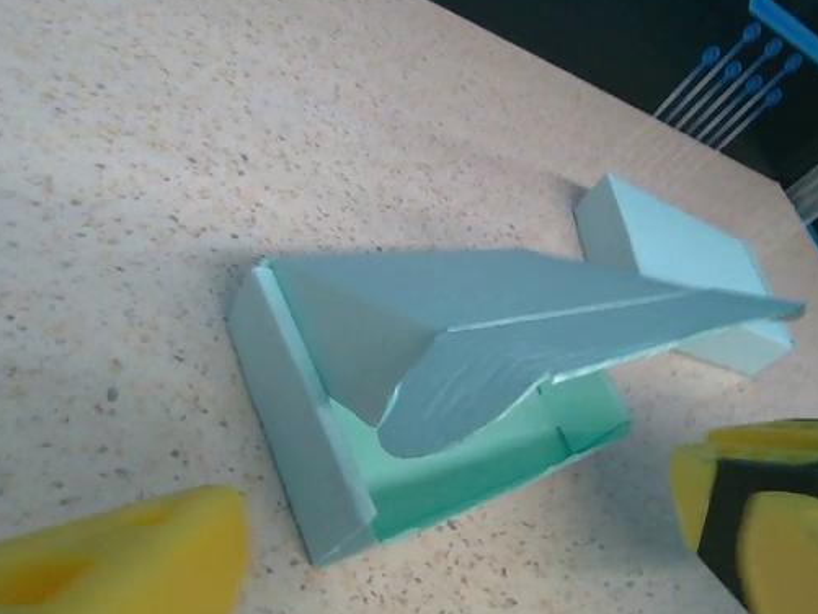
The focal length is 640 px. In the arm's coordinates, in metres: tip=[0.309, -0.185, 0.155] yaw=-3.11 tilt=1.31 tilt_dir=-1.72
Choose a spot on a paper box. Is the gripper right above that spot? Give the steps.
Paper box: at (423, 384)
Going straight down, the gripper lands: below the picture
Error right in the picture ≈ 0.006 m
Error up in the picture ≈ 0.050 m
Picture right, in the arm's axes = (cos(yaw), sin(yaw)) = (cos(-3.11), sin(-3.11)) = (-1.000, -0.032)
Picture up, in the arm's axes = (-sin(yaw), cos(yaw)) = (0.032, -1.000)
Move = error right * picture right + error up * picture up = 0.006 * (-1.000, -0.032) + 0.050 * (0.032, -1.000) = (-0.004, -0.050) m
New position = tip + move = (0.309, -0.185) + (-0.004, -0.050) = (0.305, -0.235) m
Length of the move = sqrt((-0.004)^2 + (-0.050)^2) = 0.050 m
Lined up (within 0.02 m)? 0.050 >= 0.02, so no
